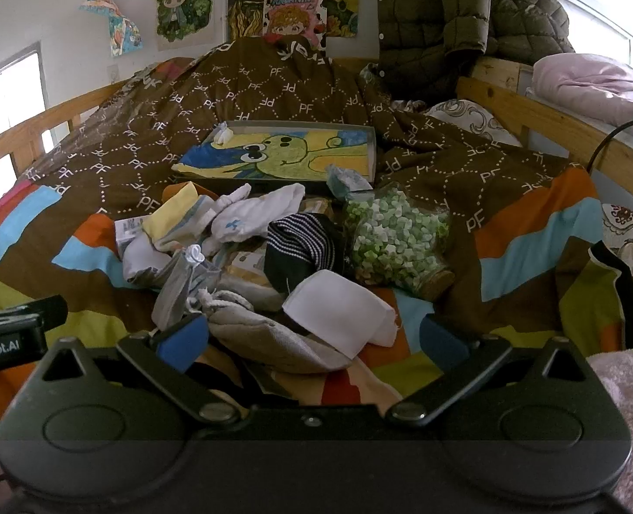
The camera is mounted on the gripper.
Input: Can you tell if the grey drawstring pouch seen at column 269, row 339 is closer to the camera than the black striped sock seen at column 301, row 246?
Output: Yes.
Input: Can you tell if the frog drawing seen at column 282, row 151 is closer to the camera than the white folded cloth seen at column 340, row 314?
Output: No.
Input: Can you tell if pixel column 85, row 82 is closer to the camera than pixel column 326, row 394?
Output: No.
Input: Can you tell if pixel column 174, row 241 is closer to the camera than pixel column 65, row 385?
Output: No.
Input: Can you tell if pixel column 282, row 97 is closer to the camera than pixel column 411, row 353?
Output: No.
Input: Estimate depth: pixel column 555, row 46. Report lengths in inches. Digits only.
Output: 23.3
